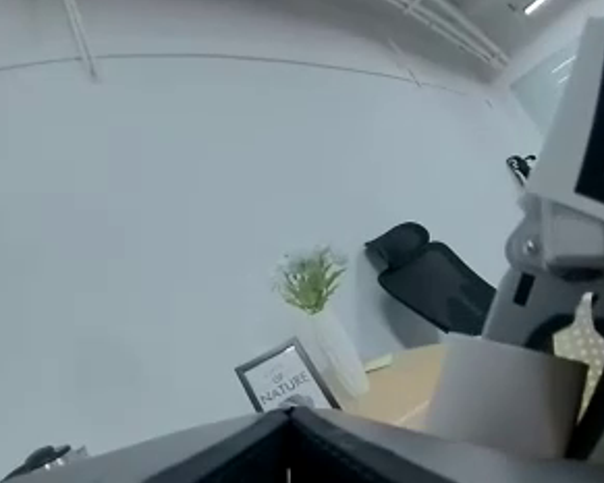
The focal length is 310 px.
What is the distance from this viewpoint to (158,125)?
3.363 ft

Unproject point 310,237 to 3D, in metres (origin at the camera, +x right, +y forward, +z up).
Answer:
(0.033, 1.216, 0.016)

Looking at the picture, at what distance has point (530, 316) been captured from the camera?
0.413ft

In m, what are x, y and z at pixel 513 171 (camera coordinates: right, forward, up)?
(2.599, 3.471, 0.882)

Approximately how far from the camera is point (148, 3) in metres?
1.24

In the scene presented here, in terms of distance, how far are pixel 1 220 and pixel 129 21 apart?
1073 mm

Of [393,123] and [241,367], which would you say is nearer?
[241,367]

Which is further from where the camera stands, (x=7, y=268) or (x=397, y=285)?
(x=397, y=285)

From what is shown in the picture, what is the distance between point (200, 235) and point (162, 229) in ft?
0.39

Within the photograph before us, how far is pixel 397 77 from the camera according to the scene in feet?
7.94

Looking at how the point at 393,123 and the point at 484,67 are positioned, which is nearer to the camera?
the point at 393,123

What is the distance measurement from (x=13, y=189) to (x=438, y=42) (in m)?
4.88

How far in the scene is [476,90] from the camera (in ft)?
13.02

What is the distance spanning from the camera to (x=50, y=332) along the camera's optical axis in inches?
24.10

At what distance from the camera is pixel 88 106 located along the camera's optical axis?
0.89 metres

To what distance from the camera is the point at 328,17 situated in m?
2.22

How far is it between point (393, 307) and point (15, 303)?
4.405 feet

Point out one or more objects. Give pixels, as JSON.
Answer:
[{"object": "cup", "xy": [507, 394]}]
